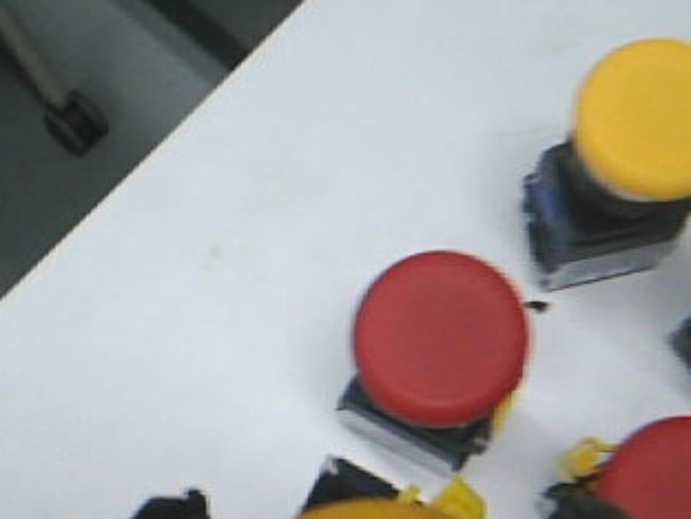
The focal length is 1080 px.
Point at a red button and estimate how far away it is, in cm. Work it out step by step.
Position in the image: (441, 322)
Endpoints: (353, 339), (528, 339)
Span in the image = 528 - 353 = 175 px
Physical span ≈ 3.6 cm
Distance from the camera = focal length * physical span / span in the image = 1080 * 3.6 / 175 = 22.2 cm
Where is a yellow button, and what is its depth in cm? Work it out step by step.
Position in the image: (663, 118)
Endpoints: (659, 41), (659, 198)
Span in the image = 198 - 41 = 157 px
Physical span ≈ 3.7 cm
Distance from the camera = focal length * physical span / span in the image = 1080 * 3.7 / 157 = 25.5 cm
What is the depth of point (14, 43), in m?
0.984
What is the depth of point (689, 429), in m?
0.223
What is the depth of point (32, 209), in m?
1.100
